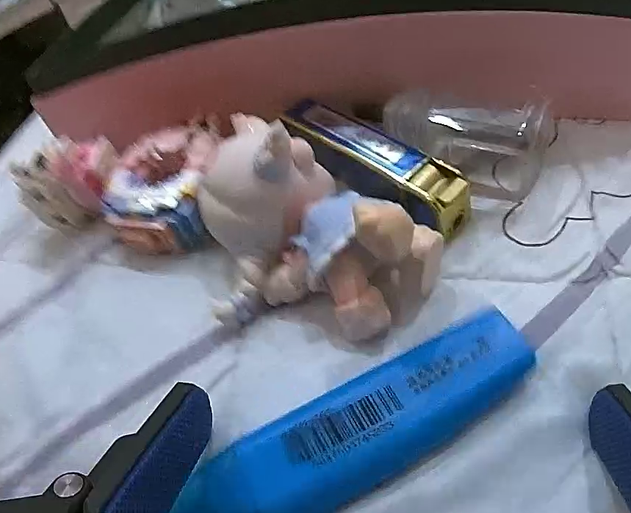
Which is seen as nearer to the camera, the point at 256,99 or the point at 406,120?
the point at 406,120

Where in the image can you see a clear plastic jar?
(473, 137)

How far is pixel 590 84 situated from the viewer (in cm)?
13.6

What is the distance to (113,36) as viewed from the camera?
23.4cm

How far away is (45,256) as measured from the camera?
0.583 ft

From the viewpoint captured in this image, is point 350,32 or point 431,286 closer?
point 431,286

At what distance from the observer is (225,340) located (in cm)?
13.0

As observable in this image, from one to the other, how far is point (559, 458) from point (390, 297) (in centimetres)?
6.0

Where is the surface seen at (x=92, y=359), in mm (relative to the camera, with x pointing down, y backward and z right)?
(34, -138, -77)

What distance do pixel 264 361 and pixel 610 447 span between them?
9.1 centimetres

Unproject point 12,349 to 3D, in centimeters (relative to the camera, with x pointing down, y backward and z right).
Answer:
(3.6, -15.0, -12.4)

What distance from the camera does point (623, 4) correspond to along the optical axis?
0.109m

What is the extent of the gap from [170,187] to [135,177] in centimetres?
2.3

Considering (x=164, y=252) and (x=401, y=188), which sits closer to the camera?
(x=401, y=188)

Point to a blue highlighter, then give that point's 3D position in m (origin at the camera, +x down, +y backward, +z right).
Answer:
(352, 438), at (0.040, -0.094, 0.007)

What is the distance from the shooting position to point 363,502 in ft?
0.308

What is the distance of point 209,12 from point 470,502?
0.172m

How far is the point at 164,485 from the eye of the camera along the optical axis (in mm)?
85

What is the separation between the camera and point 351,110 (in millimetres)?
170
